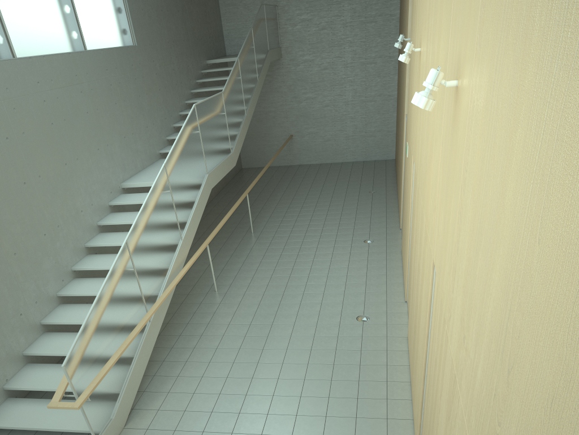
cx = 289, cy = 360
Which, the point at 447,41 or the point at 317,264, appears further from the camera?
the point at 317,264

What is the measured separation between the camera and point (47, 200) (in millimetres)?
6343

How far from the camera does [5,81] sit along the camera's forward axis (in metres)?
5.60

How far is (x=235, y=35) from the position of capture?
13105 mm

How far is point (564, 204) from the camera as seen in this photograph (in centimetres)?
96

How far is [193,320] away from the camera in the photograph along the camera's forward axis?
7208 mm

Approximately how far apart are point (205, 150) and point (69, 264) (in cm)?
282

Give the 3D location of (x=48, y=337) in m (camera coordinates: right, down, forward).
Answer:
(-3.10, -0.31, 6.19)

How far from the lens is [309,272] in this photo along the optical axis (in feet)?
27.0

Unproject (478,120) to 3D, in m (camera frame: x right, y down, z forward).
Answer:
(0.73, -0.92, 1.84)

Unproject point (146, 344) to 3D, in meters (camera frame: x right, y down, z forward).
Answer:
(-1.73, -0.20, 5.82)

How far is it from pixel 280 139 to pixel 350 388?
1135cm

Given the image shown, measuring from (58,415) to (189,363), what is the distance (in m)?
1.67

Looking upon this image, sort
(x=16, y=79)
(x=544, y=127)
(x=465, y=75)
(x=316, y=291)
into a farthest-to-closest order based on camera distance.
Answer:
(x=316, y=291), (x=16, y=79), (x=465, y=75), (x=544, y=127)

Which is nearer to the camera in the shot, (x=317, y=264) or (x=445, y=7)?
(x=445, y=7)

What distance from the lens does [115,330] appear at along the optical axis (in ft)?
17.0

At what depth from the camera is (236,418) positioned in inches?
208

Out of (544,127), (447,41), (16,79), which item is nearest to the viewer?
(544,127)

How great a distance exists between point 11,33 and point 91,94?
5.13 ft

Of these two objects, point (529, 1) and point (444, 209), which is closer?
point (529, 1)

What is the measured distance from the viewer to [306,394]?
552cm

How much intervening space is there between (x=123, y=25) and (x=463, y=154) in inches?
334

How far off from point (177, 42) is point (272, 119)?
4.38 meters
